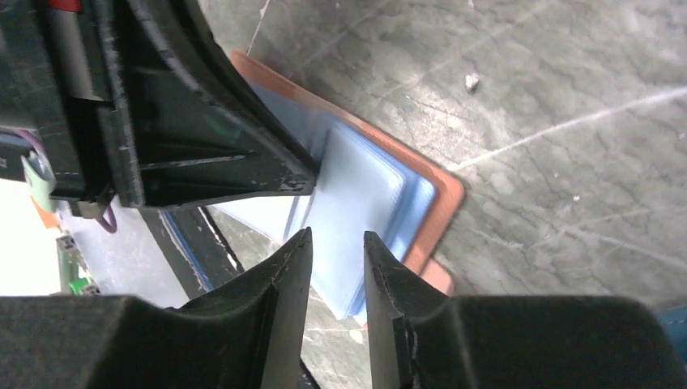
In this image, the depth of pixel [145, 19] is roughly 4.1 inches.
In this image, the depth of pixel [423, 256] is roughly 6.6 inches.
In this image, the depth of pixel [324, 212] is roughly 7.6 inches.
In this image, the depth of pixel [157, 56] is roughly 4.7 inches.
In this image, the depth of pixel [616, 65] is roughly 4.2 inches.
